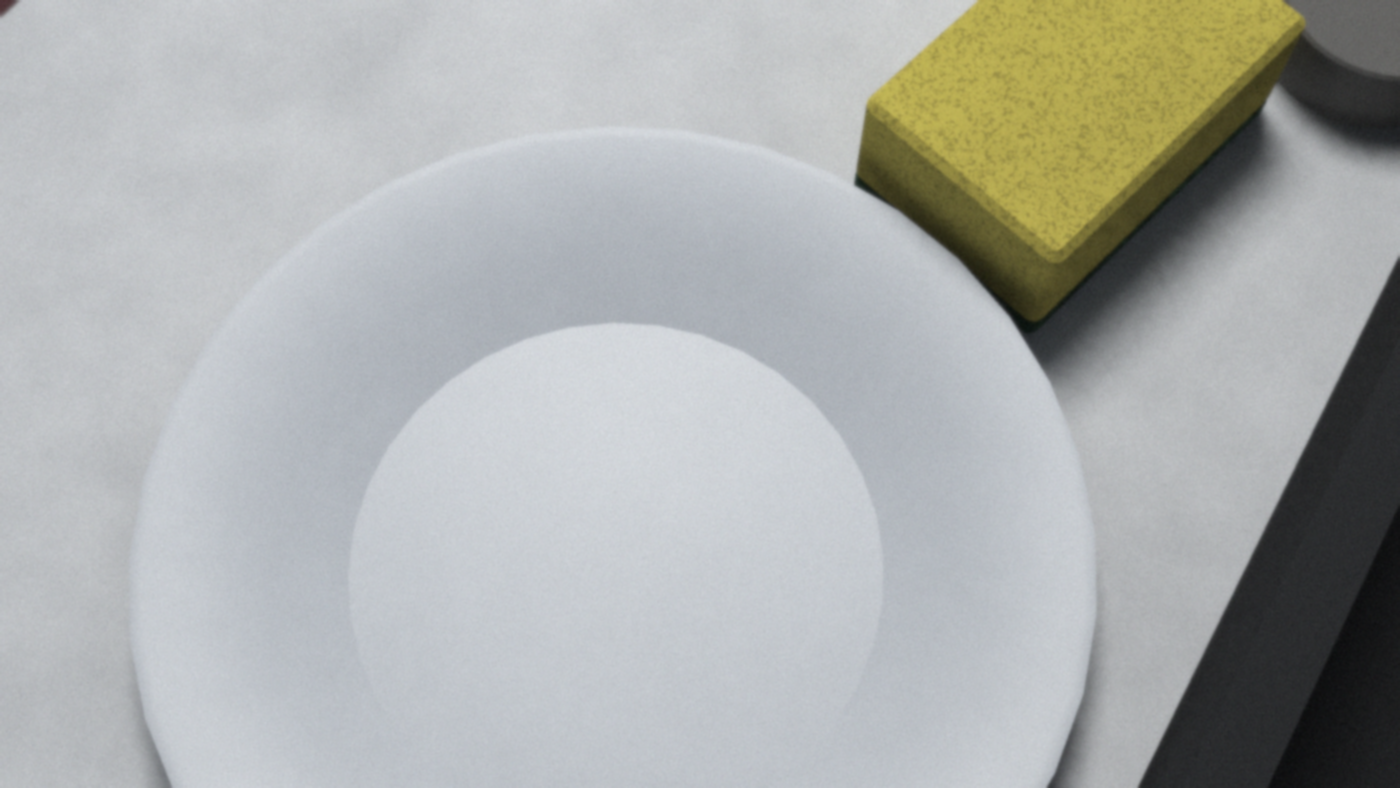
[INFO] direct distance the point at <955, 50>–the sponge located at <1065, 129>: 32 millimeters.
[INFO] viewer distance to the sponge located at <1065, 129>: 444 millimeters.
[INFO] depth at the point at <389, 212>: 460 millimeters.
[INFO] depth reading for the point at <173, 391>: 461 millimeters.
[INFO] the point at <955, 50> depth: 452 millimeters.
